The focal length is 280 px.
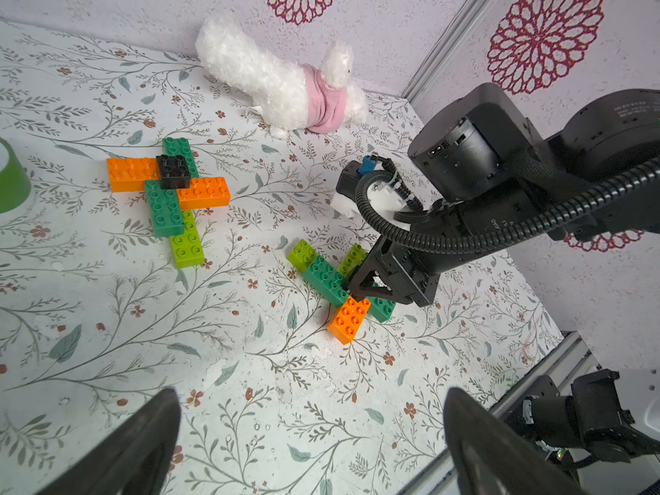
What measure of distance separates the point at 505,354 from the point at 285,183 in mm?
477

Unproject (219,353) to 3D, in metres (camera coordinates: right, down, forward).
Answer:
(-0.122, 0.108, 0.298)

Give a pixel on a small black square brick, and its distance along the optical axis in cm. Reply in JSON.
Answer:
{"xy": [173, 172], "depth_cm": 31.4}

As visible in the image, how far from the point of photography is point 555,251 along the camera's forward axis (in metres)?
0.675

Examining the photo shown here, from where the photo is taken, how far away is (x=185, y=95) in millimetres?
445

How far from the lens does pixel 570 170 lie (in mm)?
199

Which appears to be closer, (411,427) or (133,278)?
(133,278)

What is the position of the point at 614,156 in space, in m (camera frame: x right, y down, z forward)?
(0.173, -0.052, 0.179)

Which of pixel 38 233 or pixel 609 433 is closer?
pixel 38 233

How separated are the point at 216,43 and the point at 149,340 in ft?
1.195

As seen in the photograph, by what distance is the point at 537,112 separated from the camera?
2.160 feet

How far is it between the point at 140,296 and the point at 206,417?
0.448ft

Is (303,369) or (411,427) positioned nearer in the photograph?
(303,369)

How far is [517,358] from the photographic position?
1.707 feet

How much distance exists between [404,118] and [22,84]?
74.8 centimetres

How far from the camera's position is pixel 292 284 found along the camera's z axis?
37.7 centimetres

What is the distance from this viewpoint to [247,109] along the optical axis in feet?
1.625

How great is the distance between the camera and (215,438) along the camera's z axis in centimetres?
26.3
